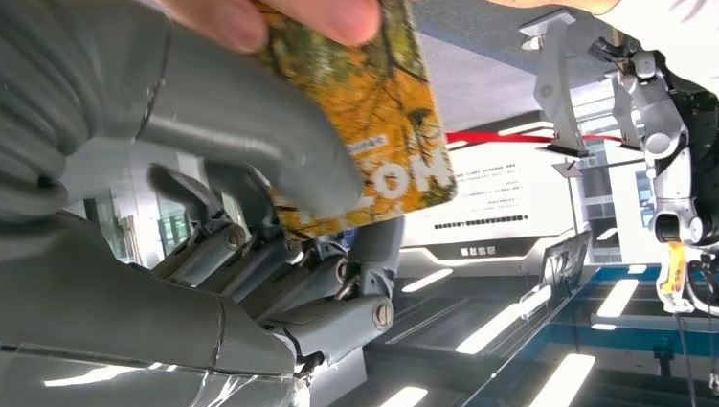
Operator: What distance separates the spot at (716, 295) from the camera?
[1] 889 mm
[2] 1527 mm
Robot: 2
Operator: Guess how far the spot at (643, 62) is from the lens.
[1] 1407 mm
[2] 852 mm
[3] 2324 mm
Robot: 1
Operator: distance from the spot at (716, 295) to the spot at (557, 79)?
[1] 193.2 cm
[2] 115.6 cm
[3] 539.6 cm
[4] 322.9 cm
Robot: 1
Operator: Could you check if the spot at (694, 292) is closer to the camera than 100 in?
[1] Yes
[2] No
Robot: 1
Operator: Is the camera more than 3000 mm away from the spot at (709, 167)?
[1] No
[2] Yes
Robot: 1
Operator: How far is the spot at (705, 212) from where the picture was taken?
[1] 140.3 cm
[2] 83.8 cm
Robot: 1
